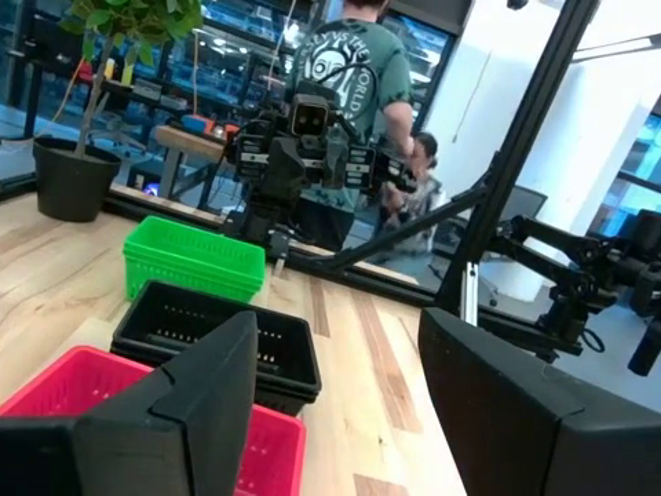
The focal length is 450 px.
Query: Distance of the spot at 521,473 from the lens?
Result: About 7 centimeters.
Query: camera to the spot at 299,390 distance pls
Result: 33 centimeters, roughly.
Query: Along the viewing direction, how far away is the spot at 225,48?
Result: I'd say 396 centimeters.
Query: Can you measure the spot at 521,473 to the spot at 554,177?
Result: I get 458 centimeters.
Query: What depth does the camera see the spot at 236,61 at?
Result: It's 399 centimeters away.
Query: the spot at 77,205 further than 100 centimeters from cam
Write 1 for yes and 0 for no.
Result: 0
